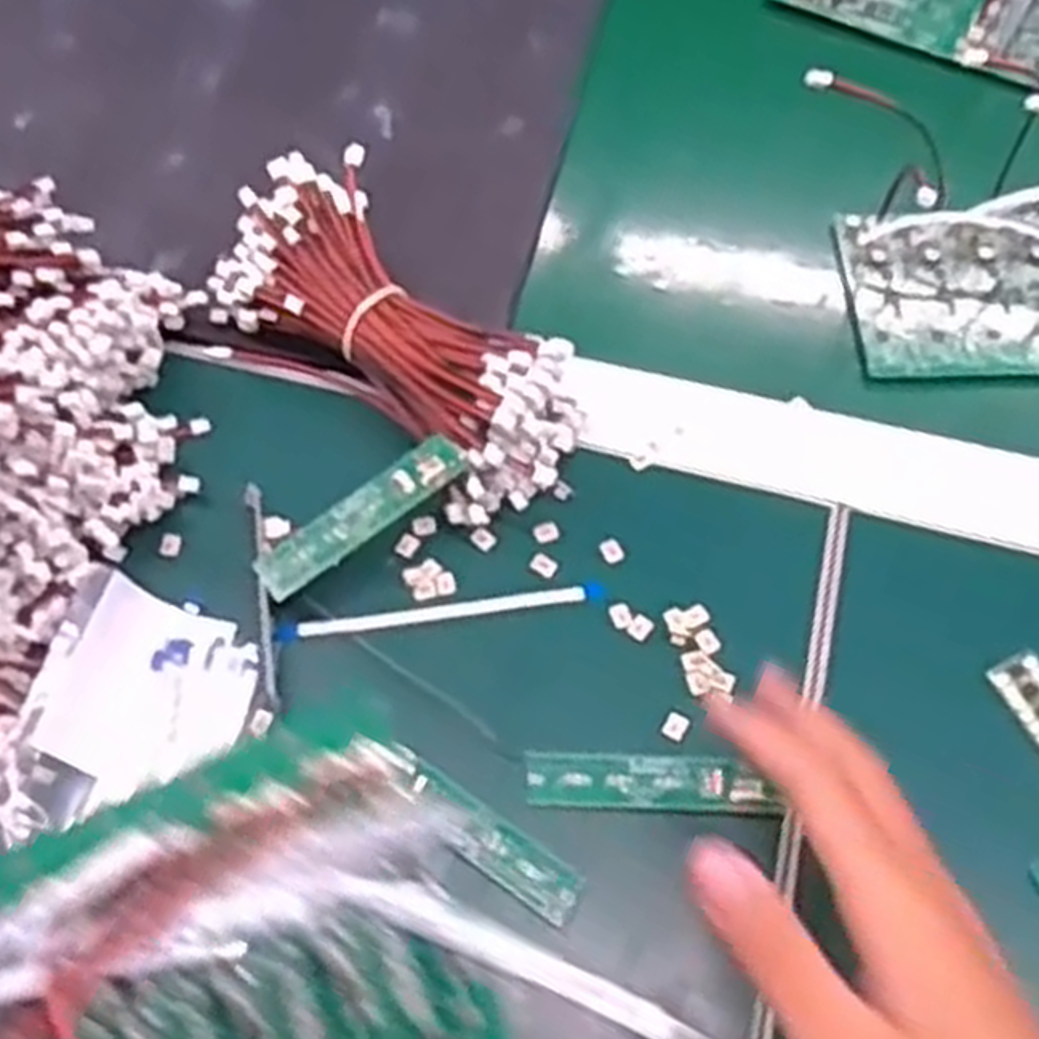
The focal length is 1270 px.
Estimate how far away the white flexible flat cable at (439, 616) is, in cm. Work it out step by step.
Edges: (275, 636), (600, 593)
Actual span ~ 12.0 cm
Apparent span = sqrt((600 - 275)**2 + (636 - 593)**2) = 328 px
Depth = focal length * actual span / apparent span = 1270 * 12.0 / 328 = 46.5 cm
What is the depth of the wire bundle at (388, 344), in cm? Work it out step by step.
Edges: (243, 189), (557, 492)
Actual span ~ 17.4 cm
Apparent span = sqrt((557 - 243)**2 + (492 - 189)**2) = 436 px
Depth = focal length * actual span / apparent span = 1270 * 17.4 / 436 = 50.7 cm
